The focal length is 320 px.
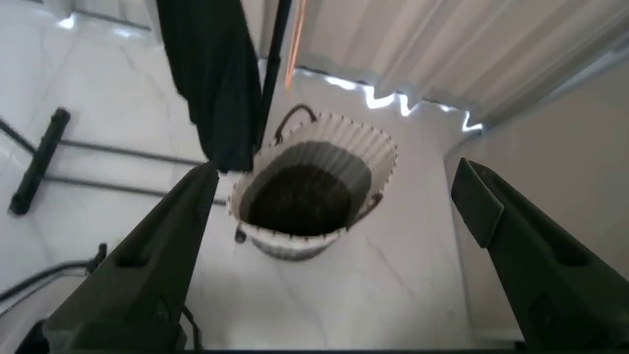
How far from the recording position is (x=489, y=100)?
1565 millimetres

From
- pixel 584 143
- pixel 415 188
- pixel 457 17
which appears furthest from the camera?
pixel 415 188

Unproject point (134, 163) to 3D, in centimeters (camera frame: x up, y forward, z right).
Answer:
(5.2, 117.6, -66.0)

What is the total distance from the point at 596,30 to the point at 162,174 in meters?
1.68

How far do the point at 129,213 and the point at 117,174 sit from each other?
0.517 ft

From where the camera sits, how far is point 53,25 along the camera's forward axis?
1306mm

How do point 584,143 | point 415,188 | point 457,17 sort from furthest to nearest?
point 415,188, point 457,17, point 584,143

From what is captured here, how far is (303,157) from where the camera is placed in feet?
3.71

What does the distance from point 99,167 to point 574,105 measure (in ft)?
5.41

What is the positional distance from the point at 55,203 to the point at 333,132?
0.96 meters

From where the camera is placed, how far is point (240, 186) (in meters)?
0.83

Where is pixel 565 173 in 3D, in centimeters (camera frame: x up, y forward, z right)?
(1.3, 102.7, 82.9)

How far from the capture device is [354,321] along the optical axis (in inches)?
45.66

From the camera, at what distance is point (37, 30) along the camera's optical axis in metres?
1.28

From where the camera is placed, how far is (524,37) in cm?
123.4

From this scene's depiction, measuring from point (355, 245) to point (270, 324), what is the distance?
0.43 meters

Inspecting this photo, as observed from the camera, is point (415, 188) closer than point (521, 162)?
No

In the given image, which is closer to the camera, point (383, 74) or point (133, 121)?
point (133, 121)

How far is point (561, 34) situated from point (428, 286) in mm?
1099

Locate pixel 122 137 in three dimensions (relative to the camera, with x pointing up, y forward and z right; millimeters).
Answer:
(154, 1202, -720)

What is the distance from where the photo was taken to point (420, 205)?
1.42 m

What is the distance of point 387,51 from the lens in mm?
1378

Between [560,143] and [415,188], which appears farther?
[415,188]
